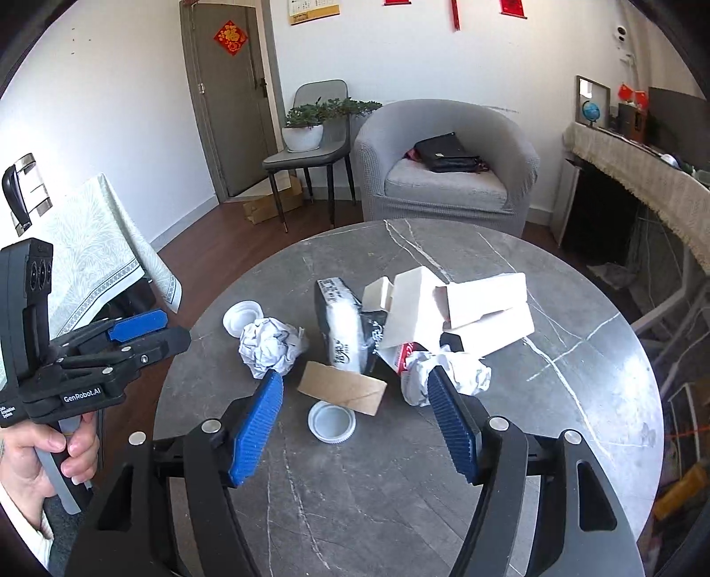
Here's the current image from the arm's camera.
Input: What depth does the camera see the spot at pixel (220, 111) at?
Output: Its depth is about 174.1 cm.
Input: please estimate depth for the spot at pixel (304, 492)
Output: Somewhere near 13.7 cm.
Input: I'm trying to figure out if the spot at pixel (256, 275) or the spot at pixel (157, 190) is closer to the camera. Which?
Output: It looks like the spot at pixel (256, 275) is nearer.
